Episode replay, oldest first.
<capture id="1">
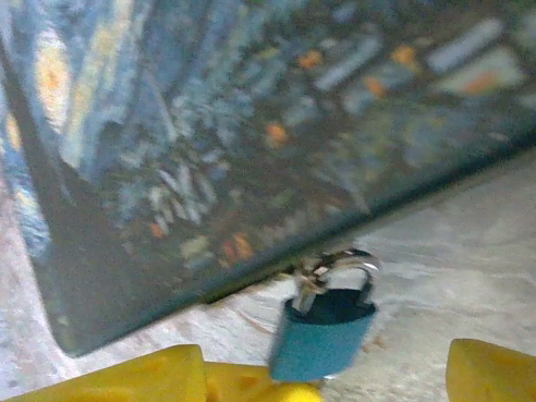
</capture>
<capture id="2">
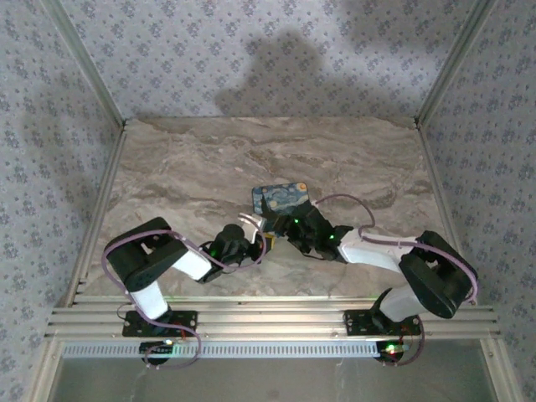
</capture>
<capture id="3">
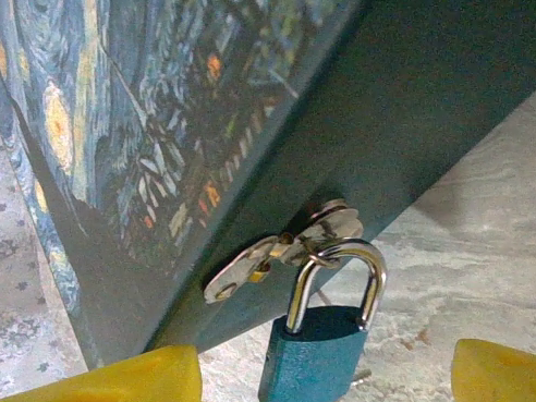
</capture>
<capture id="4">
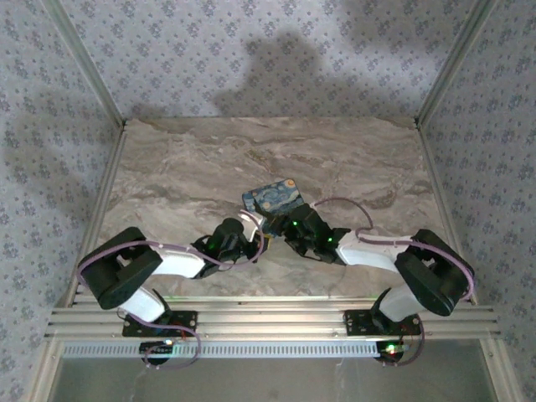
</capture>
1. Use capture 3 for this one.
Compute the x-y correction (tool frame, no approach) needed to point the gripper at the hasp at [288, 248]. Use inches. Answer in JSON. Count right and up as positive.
{"right_in": 0, "up_in": 1}
